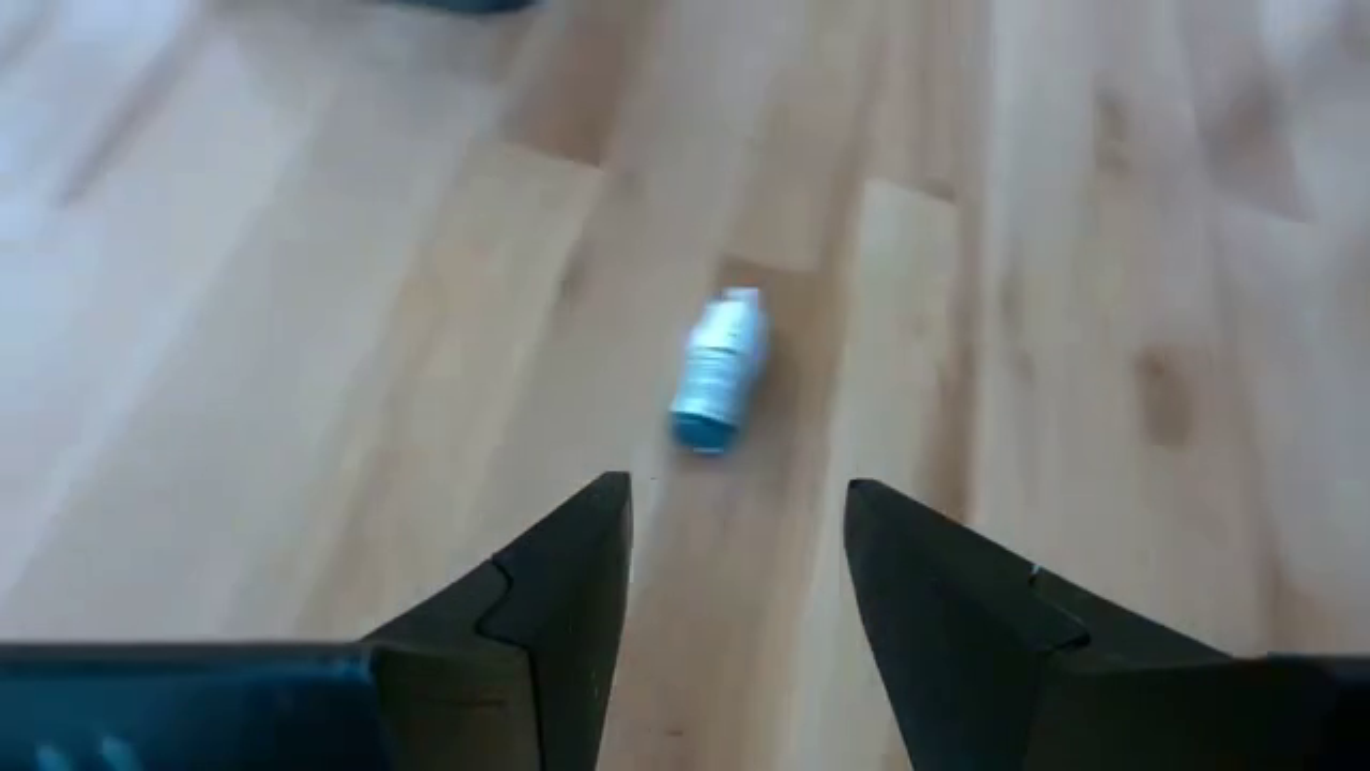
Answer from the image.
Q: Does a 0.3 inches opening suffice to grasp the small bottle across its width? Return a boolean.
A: false
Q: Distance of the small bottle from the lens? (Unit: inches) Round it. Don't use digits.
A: eight inches
